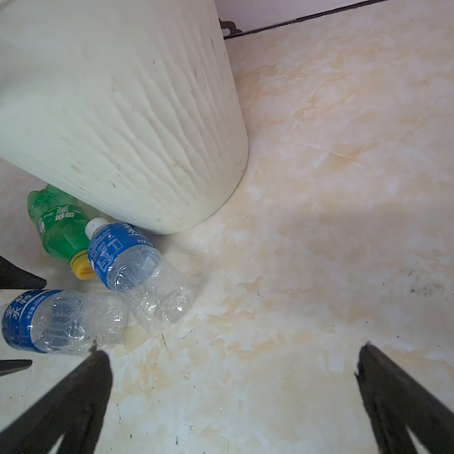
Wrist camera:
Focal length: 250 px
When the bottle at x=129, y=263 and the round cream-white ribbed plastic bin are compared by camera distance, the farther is the bottle.
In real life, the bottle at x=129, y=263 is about 15.8 cm long.
